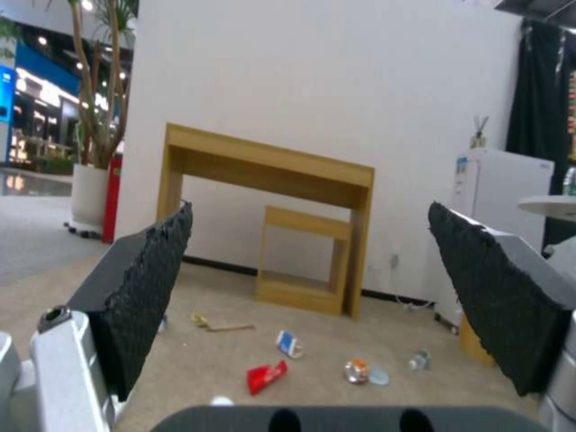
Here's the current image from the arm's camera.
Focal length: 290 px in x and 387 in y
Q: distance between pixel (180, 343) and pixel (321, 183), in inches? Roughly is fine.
Roughly 46 in
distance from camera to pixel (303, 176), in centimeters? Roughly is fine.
Roughly 192 cm
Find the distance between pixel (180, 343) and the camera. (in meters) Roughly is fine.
Roughly 1.19 m
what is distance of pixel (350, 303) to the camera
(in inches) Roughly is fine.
Roughly 75 in
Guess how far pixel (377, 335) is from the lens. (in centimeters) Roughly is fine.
Roughly 170 cm
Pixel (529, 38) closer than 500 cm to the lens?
Yep
